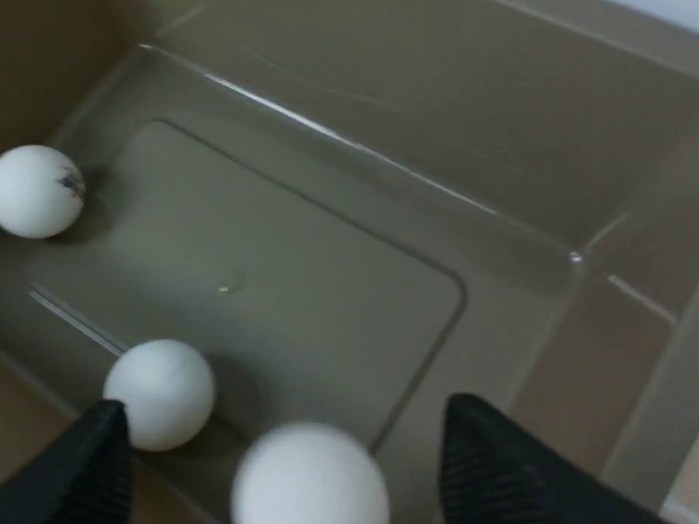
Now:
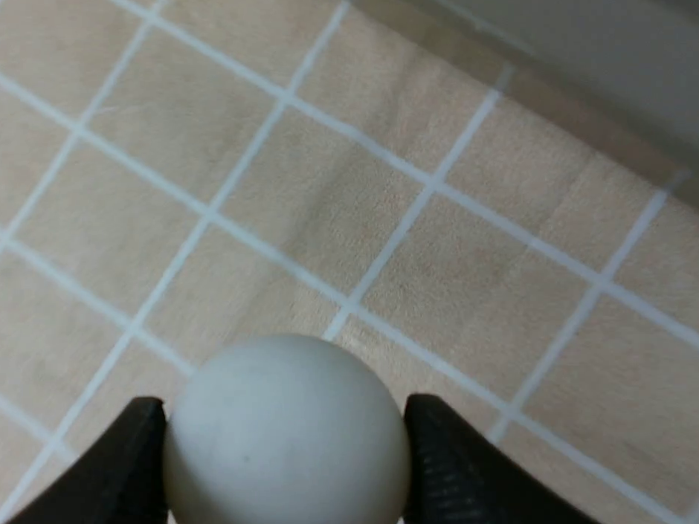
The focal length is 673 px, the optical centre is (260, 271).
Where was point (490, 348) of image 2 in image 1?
out of view
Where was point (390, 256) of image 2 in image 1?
out of view
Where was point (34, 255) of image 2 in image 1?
out of view
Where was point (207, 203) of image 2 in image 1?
out of view
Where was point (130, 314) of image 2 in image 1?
out of view
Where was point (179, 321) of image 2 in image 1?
out of view
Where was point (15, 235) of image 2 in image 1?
out of view
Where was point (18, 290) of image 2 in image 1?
out of view
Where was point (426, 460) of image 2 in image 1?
on the gripper
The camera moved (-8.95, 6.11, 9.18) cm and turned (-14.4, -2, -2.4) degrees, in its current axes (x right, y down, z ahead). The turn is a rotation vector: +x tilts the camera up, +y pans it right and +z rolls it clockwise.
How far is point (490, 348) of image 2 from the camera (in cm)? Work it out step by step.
In image 1: out of view, so can't triangulate
Depth by eye ≈ 17.3 cm
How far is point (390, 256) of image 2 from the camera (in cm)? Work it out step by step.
In image 1: out of view, so can't triangulate
Depth by eye ≈ 17.9 cm
